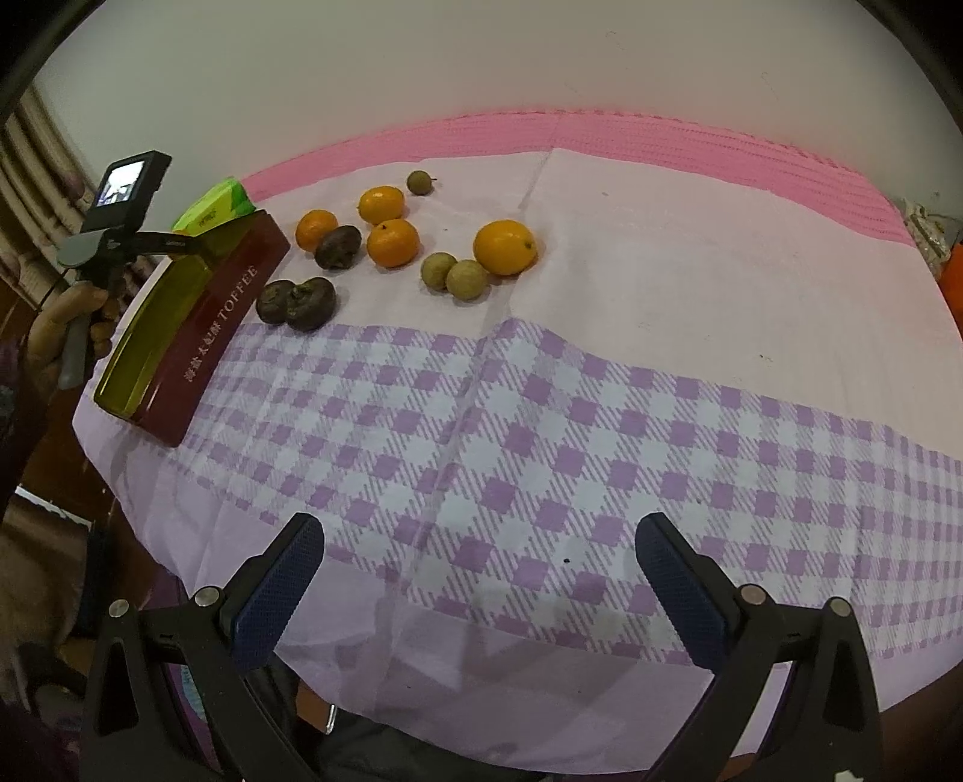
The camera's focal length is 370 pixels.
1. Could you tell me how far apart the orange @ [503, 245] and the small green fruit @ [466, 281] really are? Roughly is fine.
3 centimeters
